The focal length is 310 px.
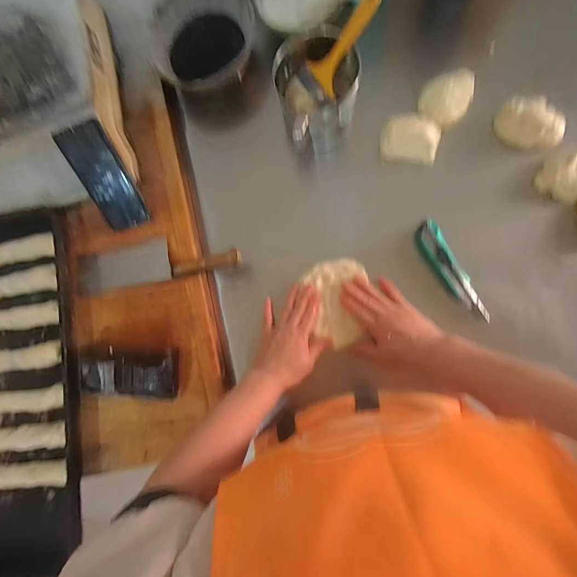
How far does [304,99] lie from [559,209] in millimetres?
446

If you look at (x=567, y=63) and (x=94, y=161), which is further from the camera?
(x=567, y=63)

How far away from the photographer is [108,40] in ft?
1.828

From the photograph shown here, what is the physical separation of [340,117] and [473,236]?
0.297 metres

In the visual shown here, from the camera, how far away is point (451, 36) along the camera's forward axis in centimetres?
63.5

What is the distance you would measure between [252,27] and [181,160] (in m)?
0.258

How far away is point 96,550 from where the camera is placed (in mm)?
228

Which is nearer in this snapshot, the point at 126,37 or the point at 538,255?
the point at 538,255

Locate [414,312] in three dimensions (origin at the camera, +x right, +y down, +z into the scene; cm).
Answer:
(19.7, 3.9, 49.4)

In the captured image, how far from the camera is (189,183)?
585mm

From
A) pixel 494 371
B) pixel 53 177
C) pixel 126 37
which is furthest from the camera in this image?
pixel 126 37

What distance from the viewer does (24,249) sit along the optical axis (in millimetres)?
576

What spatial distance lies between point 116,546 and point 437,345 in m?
0.418

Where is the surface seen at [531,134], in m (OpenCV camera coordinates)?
(0.369, -0.233, 0.496)

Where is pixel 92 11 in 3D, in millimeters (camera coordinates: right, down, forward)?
(-325, -456, 538)

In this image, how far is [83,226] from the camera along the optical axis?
0.582m

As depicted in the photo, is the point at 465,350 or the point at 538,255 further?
the point at 538,255

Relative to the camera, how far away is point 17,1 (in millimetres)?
510

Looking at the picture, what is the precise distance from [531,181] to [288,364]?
0.482m

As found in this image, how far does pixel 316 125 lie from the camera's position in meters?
0.577

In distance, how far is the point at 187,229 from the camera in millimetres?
551

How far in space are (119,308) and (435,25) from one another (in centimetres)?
79.6

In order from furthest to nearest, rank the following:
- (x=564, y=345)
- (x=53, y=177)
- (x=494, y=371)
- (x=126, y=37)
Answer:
(x=126, y=37) → (x=53, y=177) → (x=564, y=345) → (x=494, y=371)
